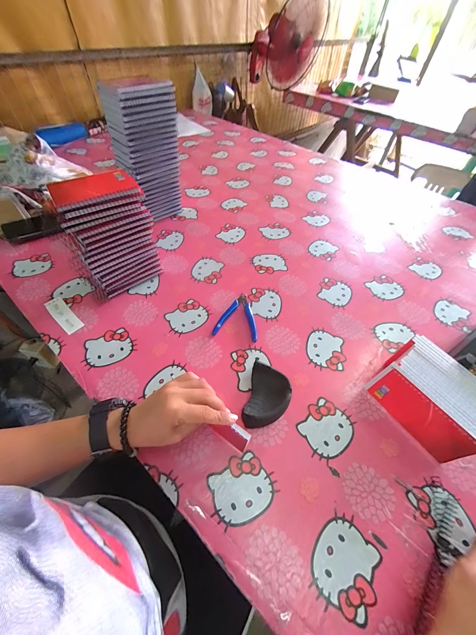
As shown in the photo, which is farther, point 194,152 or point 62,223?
point 194,152

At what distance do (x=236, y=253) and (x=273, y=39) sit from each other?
5.148 feet

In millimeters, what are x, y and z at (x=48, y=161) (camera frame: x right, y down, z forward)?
(-565, -466, 735)

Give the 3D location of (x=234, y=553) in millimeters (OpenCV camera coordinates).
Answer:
(-4, 282, 295)

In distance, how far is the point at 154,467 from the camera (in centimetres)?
34.4

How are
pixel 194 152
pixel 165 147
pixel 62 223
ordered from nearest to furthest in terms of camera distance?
1. pixel 62 223
2. pixel 165 147
3. pixel 194 152

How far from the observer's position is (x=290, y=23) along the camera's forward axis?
1.307 meters

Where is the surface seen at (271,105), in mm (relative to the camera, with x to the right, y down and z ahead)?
(249, -1593, 1853)

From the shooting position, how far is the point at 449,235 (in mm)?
735

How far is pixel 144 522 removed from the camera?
371mm

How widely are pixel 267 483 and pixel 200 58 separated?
6.385 ft

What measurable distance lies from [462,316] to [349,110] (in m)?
1.846

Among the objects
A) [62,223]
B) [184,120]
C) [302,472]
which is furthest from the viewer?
[184,120]

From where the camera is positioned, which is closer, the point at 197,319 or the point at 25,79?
the point at 197,319

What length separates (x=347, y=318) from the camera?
0.517m

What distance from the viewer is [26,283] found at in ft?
1.767

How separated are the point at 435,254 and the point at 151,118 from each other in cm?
78.8

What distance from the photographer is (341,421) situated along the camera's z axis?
39.0cm

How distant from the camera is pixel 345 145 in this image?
197.8cm

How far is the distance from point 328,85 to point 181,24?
44.16 inches

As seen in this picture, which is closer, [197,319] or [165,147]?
[197,319]

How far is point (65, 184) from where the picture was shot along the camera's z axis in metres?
0.429

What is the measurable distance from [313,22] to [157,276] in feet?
6.043
